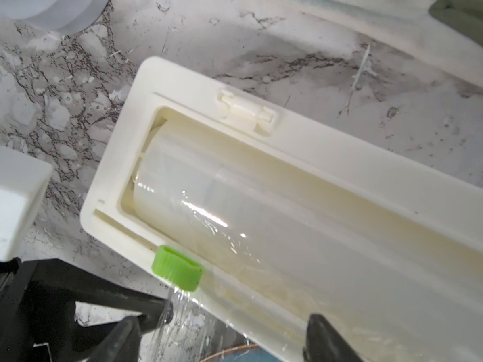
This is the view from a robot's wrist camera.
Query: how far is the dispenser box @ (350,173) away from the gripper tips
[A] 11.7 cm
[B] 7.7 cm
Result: B
